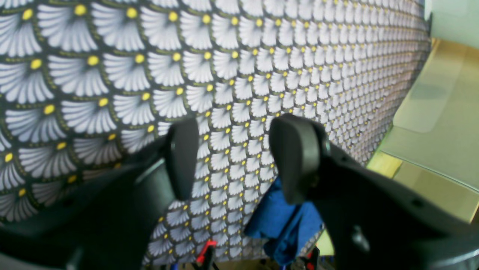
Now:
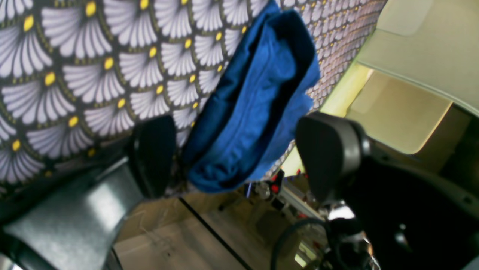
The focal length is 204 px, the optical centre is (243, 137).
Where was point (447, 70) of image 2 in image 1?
[467, 164]
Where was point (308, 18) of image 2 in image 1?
hidden
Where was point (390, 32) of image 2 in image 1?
[407, 129]
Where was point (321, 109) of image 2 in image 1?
hidden
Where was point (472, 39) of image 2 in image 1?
out of view
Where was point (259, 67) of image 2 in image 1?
hidden
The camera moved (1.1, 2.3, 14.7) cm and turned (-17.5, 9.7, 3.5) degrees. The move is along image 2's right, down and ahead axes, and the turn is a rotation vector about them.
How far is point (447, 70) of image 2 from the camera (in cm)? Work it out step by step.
In image 1: (467, 164)
Lens distortion: too large to triangulate
Depth: about 51.3 cm
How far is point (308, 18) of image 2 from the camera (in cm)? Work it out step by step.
In image 1: hidden, so can't triangulate
Depth: about 26.5 cm
